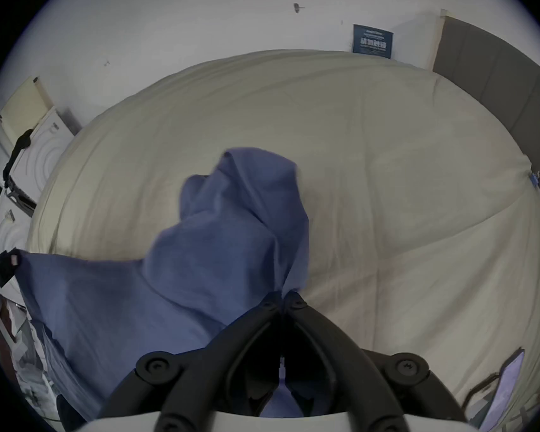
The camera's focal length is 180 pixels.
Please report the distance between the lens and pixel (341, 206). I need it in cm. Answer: The camera is separated from pixel (341, 206) by 15.0 centimetres.
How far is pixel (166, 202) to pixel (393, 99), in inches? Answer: From pixel (166, 202) to pixel (393, 99) it is 14.9 inches.
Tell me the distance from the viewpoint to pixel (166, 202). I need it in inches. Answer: Pixel (166, 202) sits 7.4 inches from the camera.
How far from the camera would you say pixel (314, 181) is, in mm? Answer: The estimated depth of pixel (314, 181) from the camera is 166 millimetres.
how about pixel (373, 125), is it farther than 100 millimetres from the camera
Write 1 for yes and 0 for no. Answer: 1
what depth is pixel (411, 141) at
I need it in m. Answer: The range from the camera to pixel (411, 141) is 0.170 metres.
